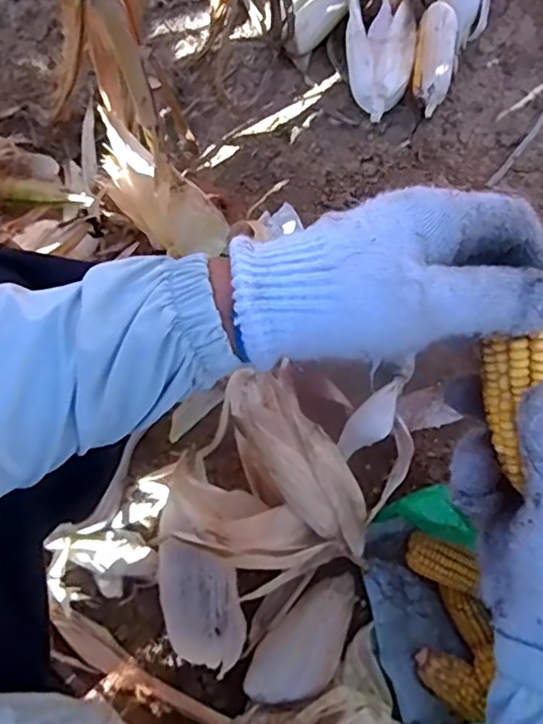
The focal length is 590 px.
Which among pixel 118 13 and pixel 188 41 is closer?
pixel 118 13

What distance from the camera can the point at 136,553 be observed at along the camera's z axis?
71.0cm

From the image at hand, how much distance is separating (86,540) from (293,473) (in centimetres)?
25.1

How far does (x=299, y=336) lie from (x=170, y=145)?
56.4 centimetres

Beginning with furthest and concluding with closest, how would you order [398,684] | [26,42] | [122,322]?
1. [26,42]
2. [398,684]
3. [122,322]

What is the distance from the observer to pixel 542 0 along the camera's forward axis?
36.02 inches

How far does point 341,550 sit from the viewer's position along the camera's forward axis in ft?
2.309

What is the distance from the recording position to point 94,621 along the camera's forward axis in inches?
28.22

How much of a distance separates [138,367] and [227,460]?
494mm

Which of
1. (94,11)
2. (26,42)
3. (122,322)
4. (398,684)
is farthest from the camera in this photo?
(26,42)

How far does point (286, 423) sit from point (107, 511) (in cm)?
24.8

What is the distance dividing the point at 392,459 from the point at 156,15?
0.782m

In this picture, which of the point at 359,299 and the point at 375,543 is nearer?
the point at 359,299

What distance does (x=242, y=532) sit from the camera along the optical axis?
627 mm

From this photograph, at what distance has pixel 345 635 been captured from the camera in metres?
0.687

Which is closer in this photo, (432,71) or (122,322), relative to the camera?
(122,322)

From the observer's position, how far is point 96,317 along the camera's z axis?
0.248m

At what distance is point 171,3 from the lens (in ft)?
3.047

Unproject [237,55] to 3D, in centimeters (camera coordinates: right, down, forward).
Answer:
(-5.4, -47.1, 87.0)

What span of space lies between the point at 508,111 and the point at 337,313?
79.7 centimetres

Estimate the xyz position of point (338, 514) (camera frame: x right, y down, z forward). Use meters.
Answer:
(0.075, 0.164, 0.670)

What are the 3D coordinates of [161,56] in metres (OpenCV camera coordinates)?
(-0.174, -0.481, 0.900)

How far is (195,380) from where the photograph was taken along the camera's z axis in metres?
0.268
